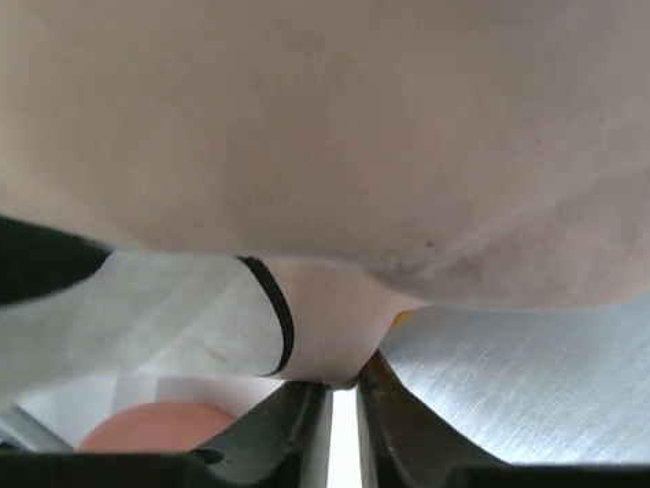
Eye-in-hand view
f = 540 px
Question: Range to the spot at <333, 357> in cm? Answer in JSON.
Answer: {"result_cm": 12.0}

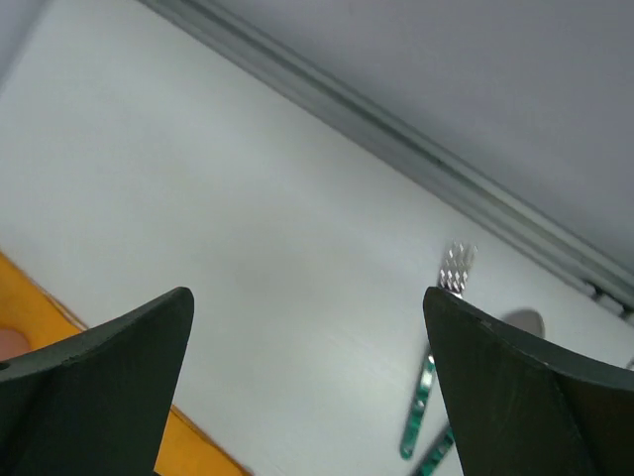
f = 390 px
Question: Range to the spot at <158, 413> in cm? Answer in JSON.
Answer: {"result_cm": 11.6}

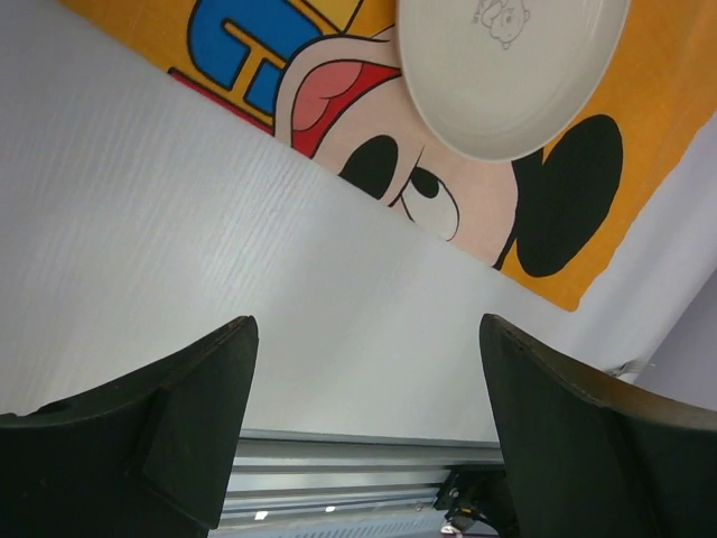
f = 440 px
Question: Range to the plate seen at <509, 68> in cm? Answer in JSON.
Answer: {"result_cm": 32.3}

